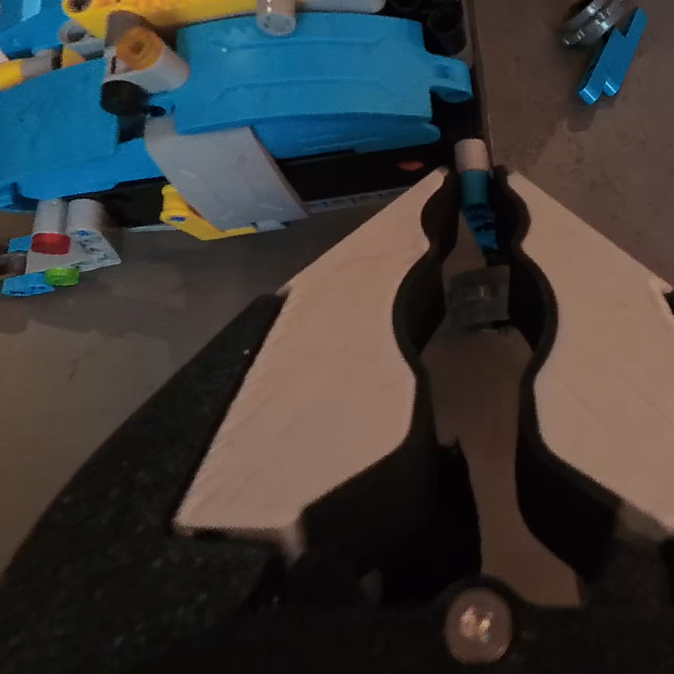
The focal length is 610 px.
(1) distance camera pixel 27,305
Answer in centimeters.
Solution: I'd say 21.2 cm.
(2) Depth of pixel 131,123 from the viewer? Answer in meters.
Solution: Roughly 0.140 m.
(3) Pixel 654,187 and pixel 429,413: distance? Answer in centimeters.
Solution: Best guess: 20.0 cm.
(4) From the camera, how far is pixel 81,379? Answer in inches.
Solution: I'd estimate 7.9 in.
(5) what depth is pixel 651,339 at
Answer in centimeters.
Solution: Pixel 651,339 sits about 7.9 cm away.
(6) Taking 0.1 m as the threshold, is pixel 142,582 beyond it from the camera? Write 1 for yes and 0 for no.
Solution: 0
